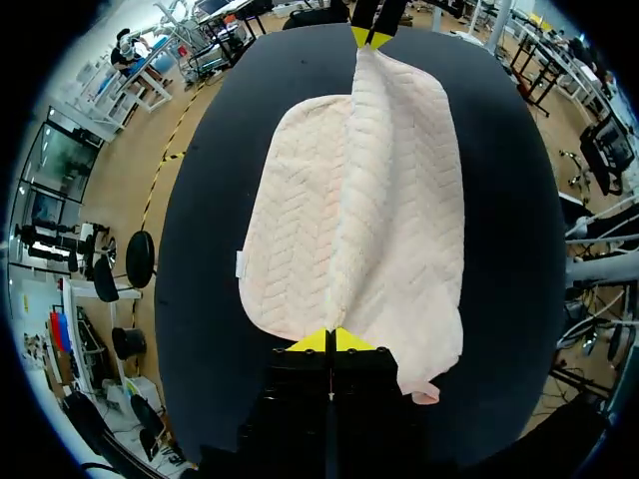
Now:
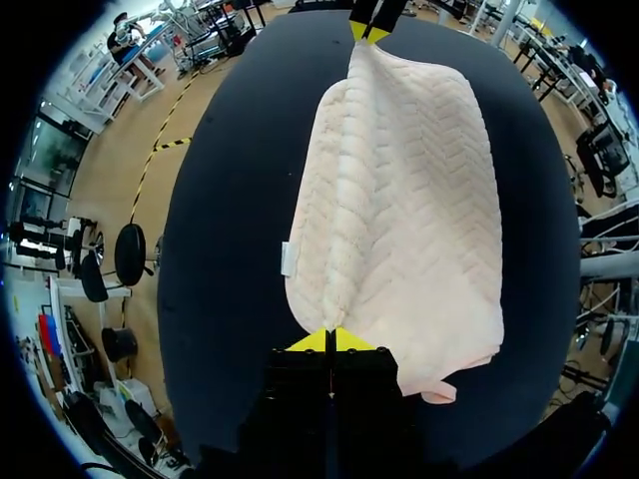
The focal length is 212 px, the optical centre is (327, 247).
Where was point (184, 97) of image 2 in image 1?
[190, 108]
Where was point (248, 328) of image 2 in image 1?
[214, 318]
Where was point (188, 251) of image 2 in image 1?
[175, 257]
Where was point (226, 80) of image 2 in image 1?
[208, 108]
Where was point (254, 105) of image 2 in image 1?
[225, 134]
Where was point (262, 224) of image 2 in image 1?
[224, 236]
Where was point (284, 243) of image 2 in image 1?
[238, 252]
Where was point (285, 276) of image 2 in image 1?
[238, 278]
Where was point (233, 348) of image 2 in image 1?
[204, 334]
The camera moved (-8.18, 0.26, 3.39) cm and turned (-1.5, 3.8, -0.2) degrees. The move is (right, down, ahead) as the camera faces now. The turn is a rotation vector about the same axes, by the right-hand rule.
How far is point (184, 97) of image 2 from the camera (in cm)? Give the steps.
Match in image 1: (190, 108)
Lens distortion: too large to triangulate
Estimated depth ≈ 115.1 cm
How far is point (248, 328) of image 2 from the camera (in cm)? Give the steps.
Match in image 1: (214, 318)
Lens distortion: too large to triangulate
Estimated depth ≈ 19.4 cm
